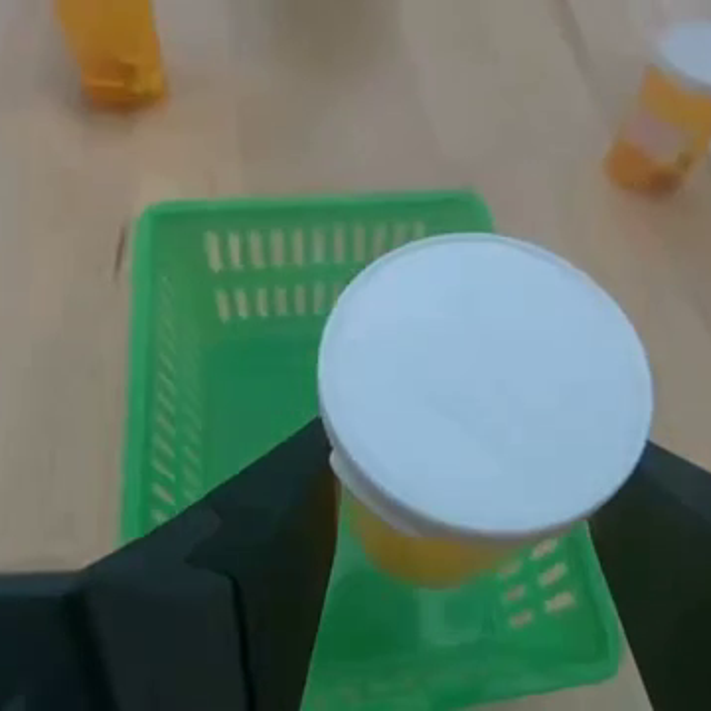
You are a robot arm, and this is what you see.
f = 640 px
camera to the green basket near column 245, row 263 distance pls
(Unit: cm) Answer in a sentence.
Looking through the camera, the green basket near column 245, row 263 is about 21.7 cm away.
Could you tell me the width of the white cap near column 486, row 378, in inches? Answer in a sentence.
In reality, the white cap near column 486, row 378 is 1.8 in wide.
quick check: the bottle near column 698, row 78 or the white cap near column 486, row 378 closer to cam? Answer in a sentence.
Between the bottle near column 698, row 78 and the white cap near column 486, row 378, the one that comes first in depth is the white cap.
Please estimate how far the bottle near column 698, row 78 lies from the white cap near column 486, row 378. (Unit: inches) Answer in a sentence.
The distance of the bottle near column 698, row 78 from the white cap near column 486, row 378 is about 9.1 in.
